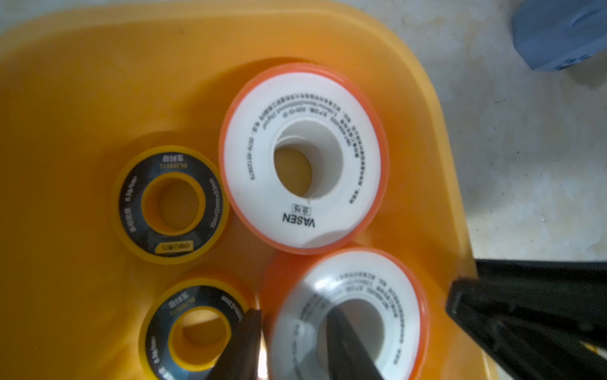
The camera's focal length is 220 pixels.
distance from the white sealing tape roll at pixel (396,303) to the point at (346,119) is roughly 0.075 meters
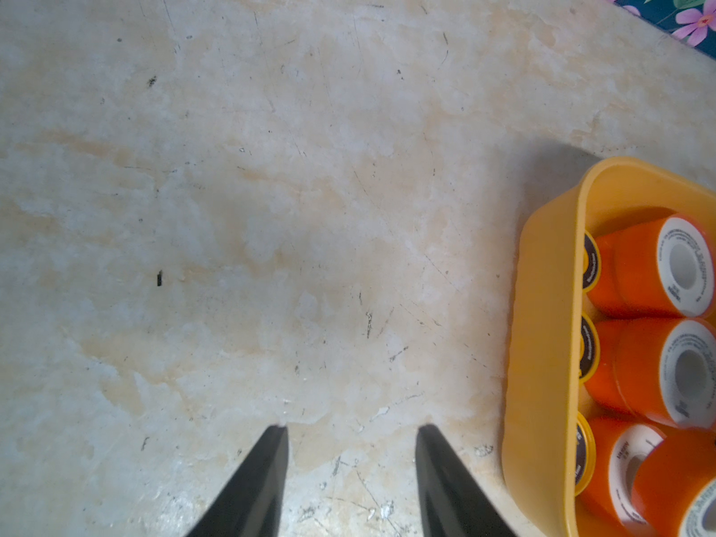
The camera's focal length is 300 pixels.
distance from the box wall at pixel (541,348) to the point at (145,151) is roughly 0.282 meters
